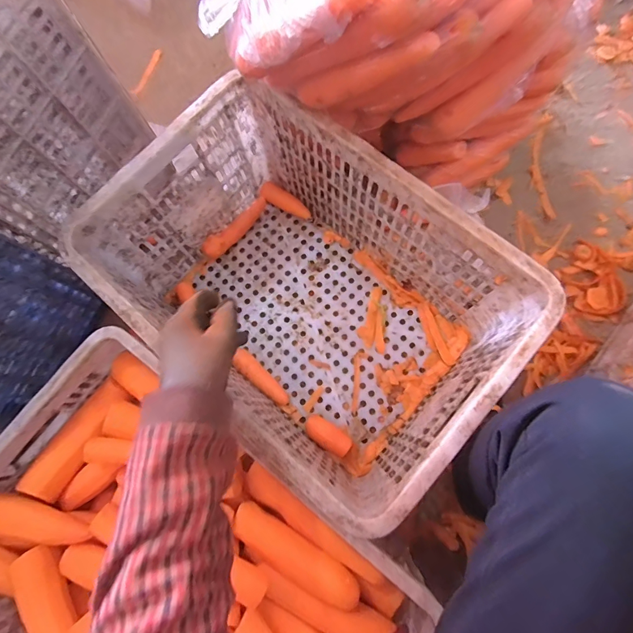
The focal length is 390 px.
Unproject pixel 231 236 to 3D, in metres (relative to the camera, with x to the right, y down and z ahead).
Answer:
(-0.159, -0.150, 0.733)

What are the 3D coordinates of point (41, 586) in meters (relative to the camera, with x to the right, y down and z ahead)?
(-0.299, 0.294, 0.423)

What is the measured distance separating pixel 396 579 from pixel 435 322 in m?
0.418

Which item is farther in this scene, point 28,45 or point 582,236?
point 582,236

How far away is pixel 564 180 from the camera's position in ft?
2.485

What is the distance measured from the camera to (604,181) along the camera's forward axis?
75.7 cm

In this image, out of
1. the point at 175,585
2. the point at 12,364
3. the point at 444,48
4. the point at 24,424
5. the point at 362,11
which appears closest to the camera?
the point at 175,585

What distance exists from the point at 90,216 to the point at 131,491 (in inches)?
14.39

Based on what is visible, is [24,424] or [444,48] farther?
[24,424]

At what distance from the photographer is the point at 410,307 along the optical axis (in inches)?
27.59

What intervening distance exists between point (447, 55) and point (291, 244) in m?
0.411

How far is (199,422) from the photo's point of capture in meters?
0.308

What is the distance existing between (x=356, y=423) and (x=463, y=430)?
0.908 feet

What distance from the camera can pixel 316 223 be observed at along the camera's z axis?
2.474 feet

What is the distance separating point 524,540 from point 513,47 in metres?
0.476

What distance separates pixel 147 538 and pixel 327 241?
1.886 feet

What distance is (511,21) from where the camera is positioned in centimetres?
39.6

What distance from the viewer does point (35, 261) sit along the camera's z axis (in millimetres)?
545

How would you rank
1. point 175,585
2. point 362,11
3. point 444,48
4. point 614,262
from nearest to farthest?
point 175,585 → point 362,11 → point 444,48 → point 614,262

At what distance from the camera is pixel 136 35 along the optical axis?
2.903 feet

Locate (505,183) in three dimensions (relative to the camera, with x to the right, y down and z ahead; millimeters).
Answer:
(368, -258, 757)

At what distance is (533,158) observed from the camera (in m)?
0.765

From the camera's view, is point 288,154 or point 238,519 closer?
point 238,519
